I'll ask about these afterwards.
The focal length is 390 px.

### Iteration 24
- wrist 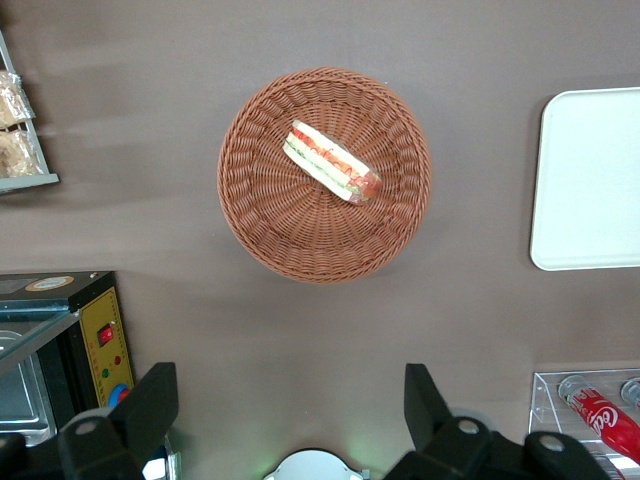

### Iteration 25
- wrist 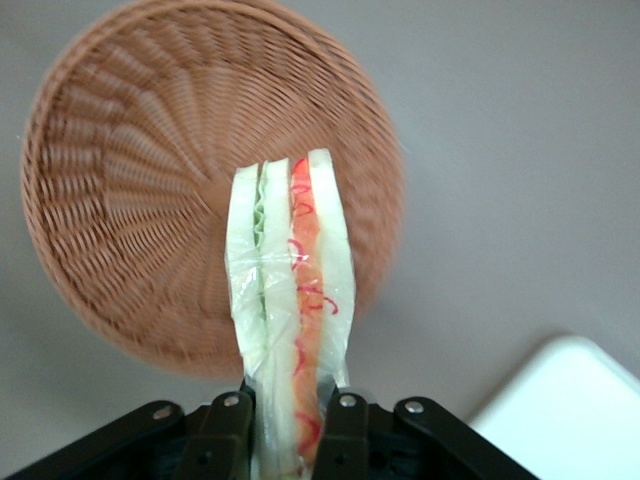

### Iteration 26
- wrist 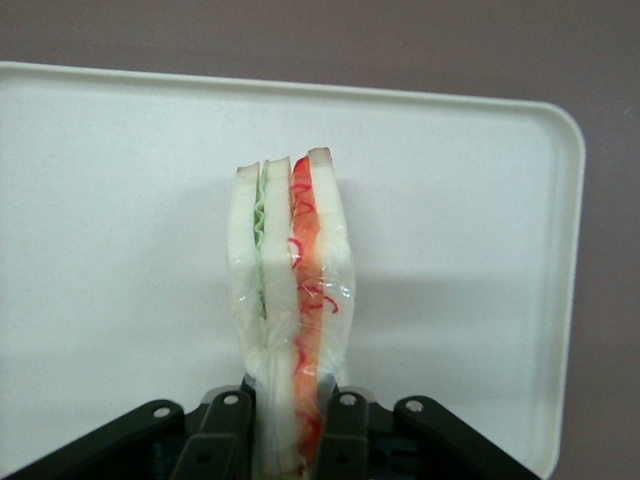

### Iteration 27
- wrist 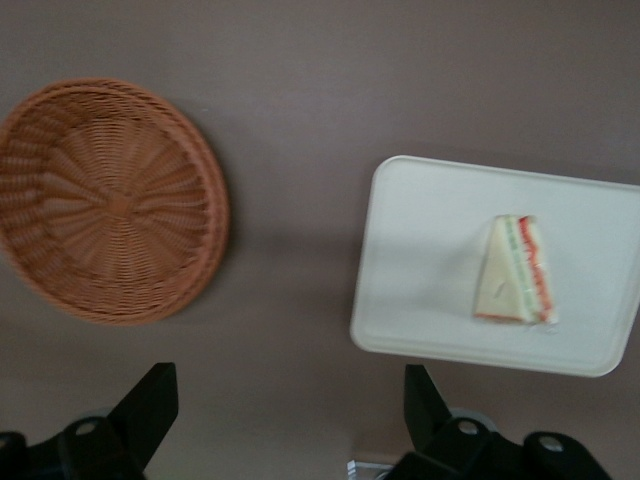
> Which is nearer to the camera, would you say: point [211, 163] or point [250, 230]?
point [211, 163]
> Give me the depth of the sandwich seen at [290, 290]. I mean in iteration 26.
about 133mm
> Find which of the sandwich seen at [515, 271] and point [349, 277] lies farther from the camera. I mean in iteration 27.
point [349, 277]
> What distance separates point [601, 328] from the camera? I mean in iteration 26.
about 280mm
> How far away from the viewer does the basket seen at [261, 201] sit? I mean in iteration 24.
about 585mm
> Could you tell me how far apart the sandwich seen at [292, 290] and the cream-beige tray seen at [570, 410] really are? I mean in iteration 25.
about 363mm
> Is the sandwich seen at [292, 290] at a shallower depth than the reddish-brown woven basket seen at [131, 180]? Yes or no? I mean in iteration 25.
yes
